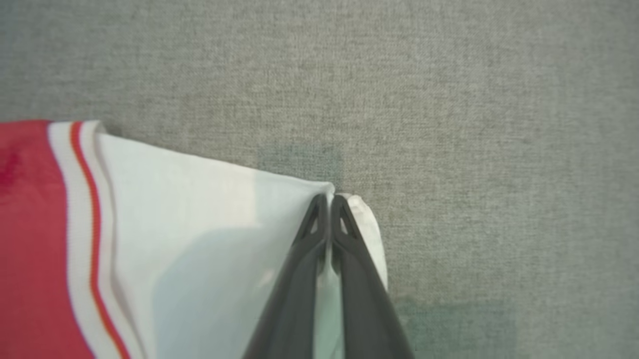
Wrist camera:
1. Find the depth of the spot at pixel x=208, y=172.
approximately 9.6 centimetres
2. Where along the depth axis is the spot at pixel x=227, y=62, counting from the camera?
approximately 9.6 centimetres
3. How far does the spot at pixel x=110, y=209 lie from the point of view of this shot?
approximately 9.4 centimetres
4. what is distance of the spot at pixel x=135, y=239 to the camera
approximately 9.5 centimetres
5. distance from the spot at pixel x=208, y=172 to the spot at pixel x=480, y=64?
approximately 12.3 centimetres
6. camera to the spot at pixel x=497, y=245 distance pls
approximately 10.6 centimetres
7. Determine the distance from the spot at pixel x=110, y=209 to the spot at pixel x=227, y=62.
approximately 7.5 centimetres
